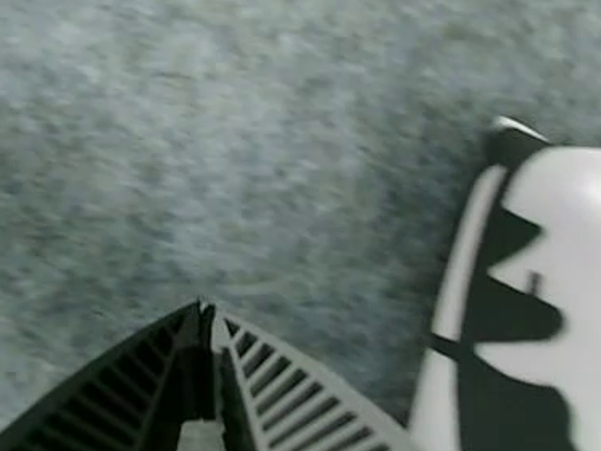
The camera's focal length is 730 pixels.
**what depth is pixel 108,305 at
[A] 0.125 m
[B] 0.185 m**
[A]

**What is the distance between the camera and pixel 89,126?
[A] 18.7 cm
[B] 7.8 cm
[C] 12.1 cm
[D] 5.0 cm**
[C]

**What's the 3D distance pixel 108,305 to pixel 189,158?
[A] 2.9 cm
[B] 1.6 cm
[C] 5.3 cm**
[A]

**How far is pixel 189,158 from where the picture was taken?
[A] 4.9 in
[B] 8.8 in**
[A]

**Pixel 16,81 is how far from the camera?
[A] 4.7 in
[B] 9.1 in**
[A]

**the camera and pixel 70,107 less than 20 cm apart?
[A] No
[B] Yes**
[B]

